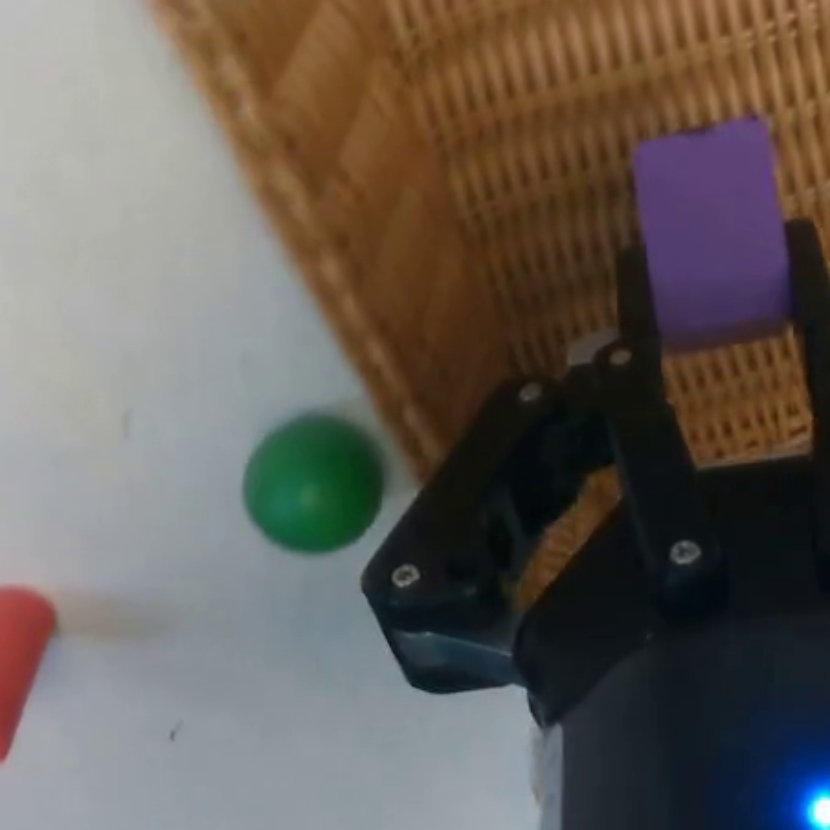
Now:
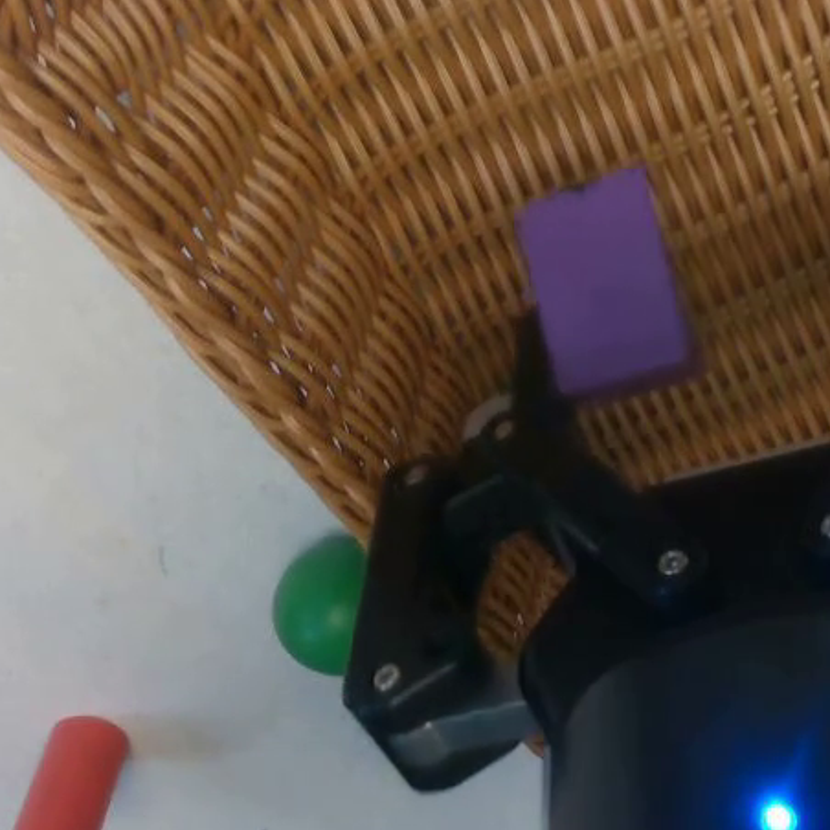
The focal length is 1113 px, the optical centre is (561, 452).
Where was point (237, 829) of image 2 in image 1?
[154, 719]
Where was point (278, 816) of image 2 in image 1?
[198, 708]
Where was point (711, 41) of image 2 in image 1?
out of view
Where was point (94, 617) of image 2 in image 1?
[47, 479]
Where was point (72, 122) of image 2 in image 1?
out of view
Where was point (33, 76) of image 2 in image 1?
out of view
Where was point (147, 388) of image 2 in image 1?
[149, 241]
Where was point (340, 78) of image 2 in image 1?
out of view
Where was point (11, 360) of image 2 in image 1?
[12, 194]
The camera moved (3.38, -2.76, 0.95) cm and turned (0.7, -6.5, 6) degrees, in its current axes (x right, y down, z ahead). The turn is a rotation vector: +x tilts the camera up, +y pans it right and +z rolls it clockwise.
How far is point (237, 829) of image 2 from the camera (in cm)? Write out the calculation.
In image 1: (154, 719)
Lens distortion: small
Without the rotation = (154, 719) rotated by (-0.7, 6.5, -6) degrees = (320, 758)
Disparity in x = 320 - 237 = 83 px
Pixels from centre = 320 - 561 = -241 px
Depth = (focal length * move right - pixels from centre * move ahead) / disparity = (1113 * 3.38 - (-241) * 0.95) / 83 = (3761.94 - (-228.95)) / 83 = 3990.89 / 83 = 48.1 cm
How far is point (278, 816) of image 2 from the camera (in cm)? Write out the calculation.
In image 1: (198, 708)
Lens distortion: small
Without the rotation = (198, 708) rotated by (-0.7, 6.5, -6) degrees = (361, 744)
Disparity in x = 361 - 278 = 83 px
Pixels from centre = 361 - 561 = -200 px
Depth = (focal length * move right - pixels from centre * move ahead) / disparity = (1113 * 3.38 - (-200) * 0.95) / 83 = (3761.94 - (-190)) / 83 = 3951.94 / 83 = 47.6 cm
